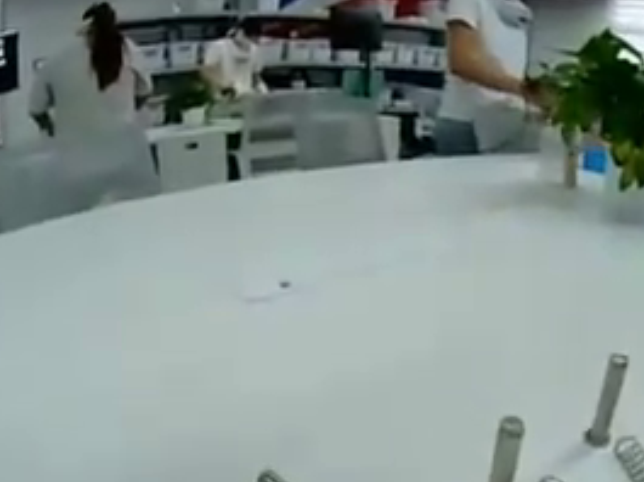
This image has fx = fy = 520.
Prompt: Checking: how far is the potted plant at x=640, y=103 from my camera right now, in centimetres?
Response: 68.2 cm

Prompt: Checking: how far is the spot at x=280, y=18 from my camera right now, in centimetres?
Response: 530.0 cm

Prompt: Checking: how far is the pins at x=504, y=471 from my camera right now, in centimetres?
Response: 20.1 cm

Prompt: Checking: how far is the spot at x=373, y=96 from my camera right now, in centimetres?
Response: 415.7 cm

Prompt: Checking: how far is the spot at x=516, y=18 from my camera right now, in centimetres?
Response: 154.5 cm

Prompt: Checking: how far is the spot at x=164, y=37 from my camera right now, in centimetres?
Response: 497.2 cm

